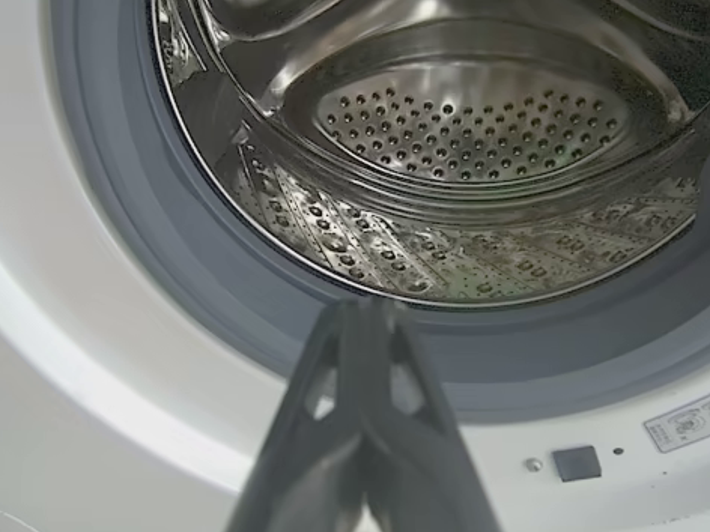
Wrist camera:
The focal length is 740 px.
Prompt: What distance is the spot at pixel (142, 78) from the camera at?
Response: 363 millimeters.

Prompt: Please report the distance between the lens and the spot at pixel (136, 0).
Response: 326 millimeters.

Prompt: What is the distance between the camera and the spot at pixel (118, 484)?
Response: 437 millimeters.

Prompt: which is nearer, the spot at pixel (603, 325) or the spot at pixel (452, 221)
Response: The spot at pixel (603, 325).

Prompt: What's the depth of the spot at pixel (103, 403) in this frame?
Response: 405 millimeters.

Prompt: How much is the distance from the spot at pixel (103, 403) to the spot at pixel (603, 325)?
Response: 271 millimeters.

